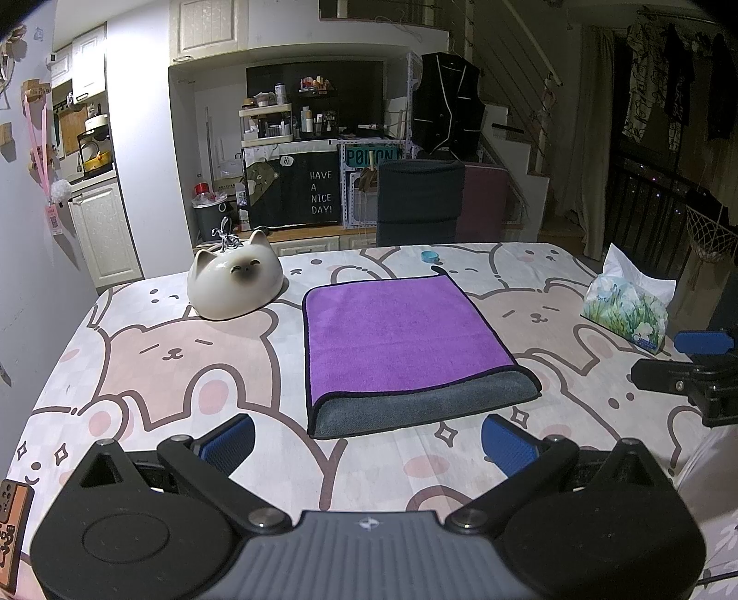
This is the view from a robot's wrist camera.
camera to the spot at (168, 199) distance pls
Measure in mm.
1808 mm or so.

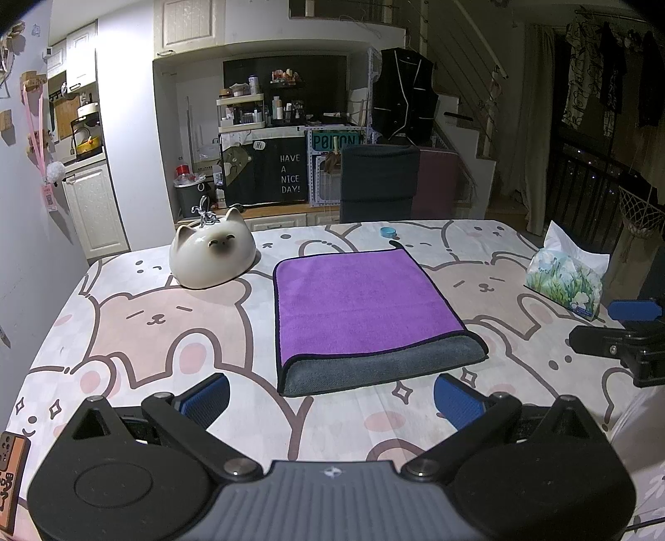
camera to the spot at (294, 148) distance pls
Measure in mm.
2003 mm or so.

